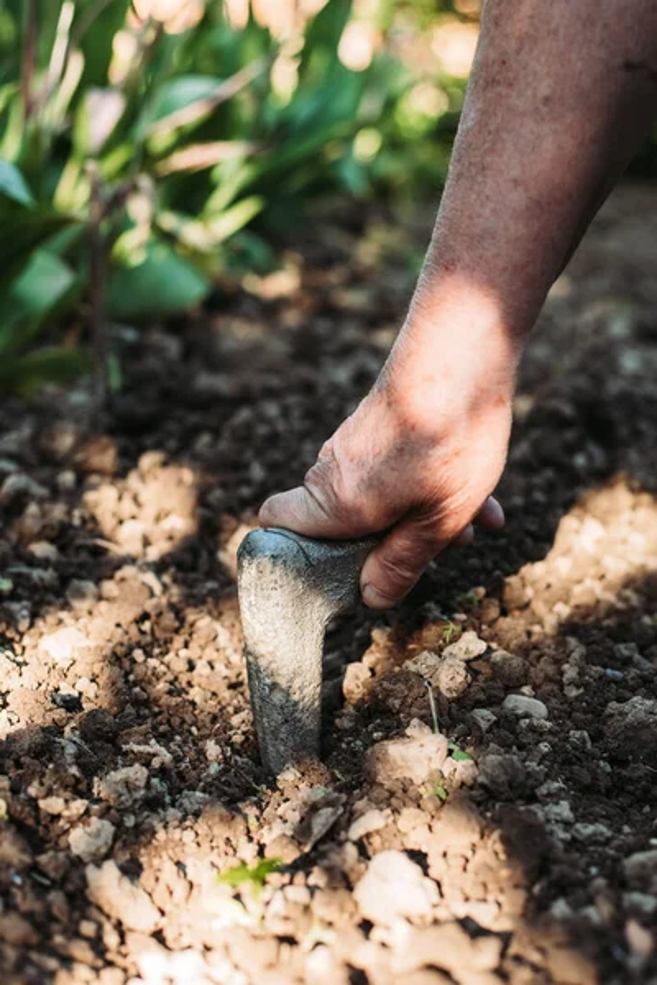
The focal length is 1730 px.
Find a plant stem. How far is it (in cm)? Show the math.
Pixel: (96, 294)
Opposite edges: (92, 166), (99, 422)
Apparent size = sqrt((99 - 92)**2 + (422 - 166)**2) = 256 px
Physical size ~ 19.3 cm
Depth = focal length * physical size / apparent size = 1730 * 19.3 / 256 = 130.4 cm
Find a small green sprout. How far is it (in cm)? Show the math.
Pixel: (250, 874)
Opposite edges: (219, 882), (280, 867)
Apparent size = sqrt((280 - 219)**2 + (882 - 867)**2) = 63 px
Physical size ~ 3.1 cm
Depth = focal length * physical size / apparent size = 1730 * 3.1 / 63 = 85.1 cm
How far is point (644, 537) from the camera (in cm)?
118.5
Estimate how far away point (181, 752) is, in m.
0.959
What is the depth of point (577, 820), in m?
0.885
